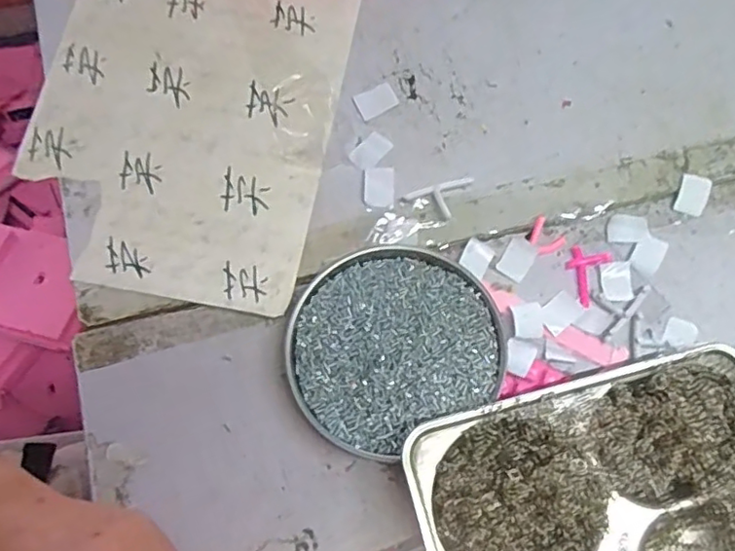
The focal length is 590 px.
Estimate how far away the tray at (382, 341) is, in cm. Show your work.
Endpoints: (284, 354), (507, 354)
Actual size: about 14.4 cm
Size in pixels = 507 - 284 = 223 px
Distance = focal length * actual size / size in pixels = 590 * 14.4 / 223 = 38.1 cm
